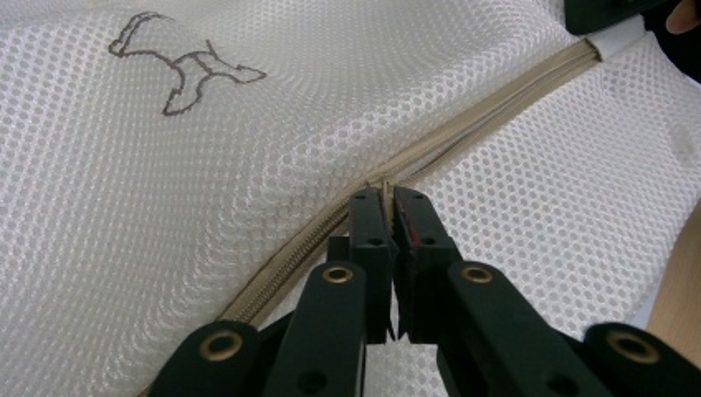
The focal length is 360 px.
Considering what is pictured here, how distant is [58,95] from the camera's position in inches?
5.96

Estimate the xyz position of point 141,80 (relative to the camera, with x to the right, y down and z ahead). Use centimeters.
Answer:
(-9.9, -5.6, 16.9)

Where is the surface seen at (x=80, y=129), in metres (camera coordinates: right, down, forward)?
(-0.116, -0.030, 0.153)

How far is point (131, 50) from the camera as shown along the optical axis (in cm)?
17.1

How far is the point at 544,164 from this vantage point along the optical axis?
0.518 ft

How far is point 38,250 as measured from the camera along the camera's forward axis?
12.1 centimetres

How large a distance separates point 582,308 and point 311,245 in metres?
0.099

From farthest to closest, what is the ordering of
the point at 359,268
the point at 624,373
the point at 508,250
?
1. the point at 508,250
2. the point at 359,268
3. the point at 624,373

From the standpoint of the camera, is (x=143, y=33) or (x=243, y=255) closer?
(x=243, y=255)

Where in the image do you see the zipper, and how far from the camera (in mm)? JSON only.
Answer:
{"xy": [498, 108], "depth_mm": 159}

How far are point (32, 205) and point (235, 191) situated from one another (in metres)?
0.083

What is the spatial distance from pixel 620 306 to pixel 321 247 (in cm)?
11.7

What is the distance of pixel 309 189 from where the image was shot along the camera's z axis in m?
0.110

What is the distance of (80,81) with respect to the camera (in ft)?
0.522

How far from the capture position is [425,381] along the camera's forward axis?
3.89 inches

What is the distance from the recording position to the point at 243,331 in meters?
0.062

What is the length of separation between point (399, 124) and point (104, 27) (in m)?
0.151

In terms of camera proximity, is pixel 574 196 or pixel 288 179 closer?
pixel 288 179
